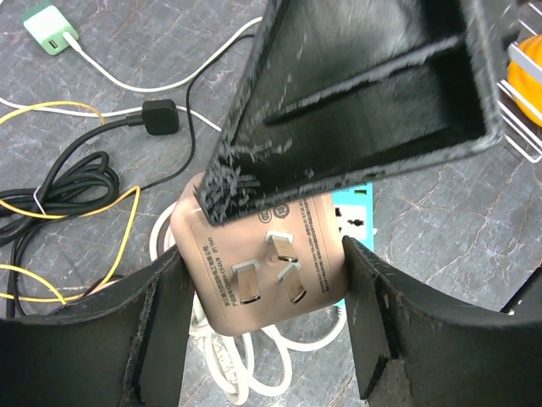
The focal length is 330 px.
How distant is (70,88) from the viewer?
381 mm

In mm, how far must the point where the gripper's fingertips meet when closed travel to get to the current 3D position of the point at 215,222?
51

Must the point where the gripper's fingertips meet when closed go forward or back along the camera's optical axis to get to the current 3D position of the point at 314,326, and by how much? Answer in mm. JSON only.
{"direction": "forward", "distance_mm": 187}

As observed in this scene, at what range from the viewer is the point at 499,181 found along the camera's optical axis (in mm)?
378

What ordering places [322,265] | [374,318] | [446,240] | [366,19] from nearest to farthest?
[366,19]
[374,318]
[322,265]
[446,240]

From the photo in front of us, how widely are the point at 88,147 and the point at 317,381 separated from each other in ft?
1.140

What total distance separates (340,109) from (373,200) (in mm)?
299

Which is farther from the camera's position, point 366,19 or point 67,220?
point 67,220

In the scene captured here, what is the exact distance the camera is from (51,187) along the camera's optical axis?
32.7 centimetres

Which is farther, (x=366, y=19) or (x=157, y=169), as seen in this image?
(x=157, y=169)

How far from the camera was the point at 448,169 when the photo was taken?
1.241ft

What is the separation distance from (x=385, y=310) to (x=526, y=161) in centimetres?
40.2

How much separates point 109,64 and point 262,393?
388mm

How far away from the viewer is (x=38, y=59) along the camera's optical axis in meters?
0.388

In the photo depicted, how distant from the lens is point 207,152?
0.371 metres

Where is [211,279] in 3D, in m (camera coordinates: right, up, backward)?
(-0.022, -0.026, -0.116)

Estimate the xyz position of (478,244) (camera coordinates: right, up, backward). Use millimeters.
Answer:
(222, -44, -361)

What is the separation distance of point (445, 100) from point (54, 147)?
40.9 cm

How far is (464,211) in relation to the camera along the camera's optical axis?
36.8 centimetres

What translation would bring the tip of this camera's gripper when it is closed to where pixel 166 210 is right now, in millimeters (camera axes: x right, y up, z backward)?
(-113, 12, -199)

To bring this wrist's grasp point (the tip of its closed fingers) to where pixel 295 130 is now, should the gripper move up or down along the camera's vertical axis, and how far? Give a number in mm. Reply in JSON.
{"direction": "up", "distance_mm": 38}

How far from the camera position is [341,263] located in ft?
0.399

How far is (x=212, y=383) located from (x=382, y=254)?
21.5cm

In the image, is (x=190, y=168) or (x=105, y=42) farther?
(x=105, y=42)

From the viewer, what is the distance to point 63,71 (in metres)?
0.386

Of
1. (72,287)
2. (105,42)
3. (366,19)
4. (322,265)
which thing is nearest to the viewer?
(366,19)

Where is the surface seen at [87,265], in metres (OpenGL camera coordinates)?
(-0.194, -0.063, -0.340)
